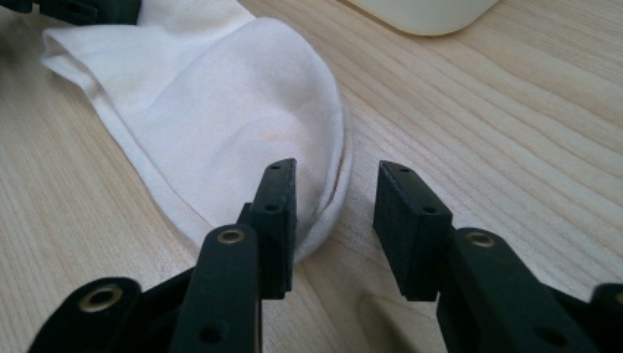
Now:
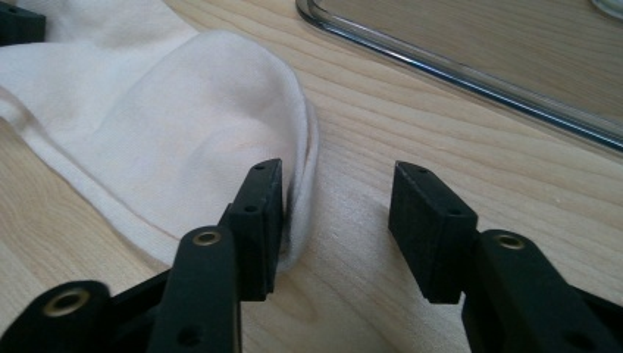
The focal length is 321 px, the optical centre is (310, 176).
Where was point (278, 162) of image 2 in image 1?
on the gripper
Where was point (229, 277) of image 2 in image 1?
on the gripper
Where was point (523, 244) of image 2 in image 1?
on the gripper
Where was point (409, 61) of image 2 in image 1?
out of view
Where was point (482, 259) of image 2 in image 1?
on the gripper
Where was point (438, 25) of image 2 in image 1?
out of view
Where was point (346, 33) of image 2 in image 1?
out of view
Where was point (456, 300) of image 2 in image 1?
on the gripper
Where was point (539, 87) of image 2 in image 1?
out of view
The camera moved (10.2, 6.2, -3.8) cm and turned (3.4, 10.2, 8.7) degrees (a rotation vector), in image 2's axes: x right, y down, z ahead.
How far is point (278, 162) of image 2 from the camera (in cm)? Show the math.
Match in image 1: it moves with the camera, so can't triangulate
Depth ≈ 9.4 cm
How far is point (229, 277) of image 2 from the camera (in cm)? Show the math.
Match in image 1: it moves with the camera, so can't triangulate
Depth ≈ 5.6 cm
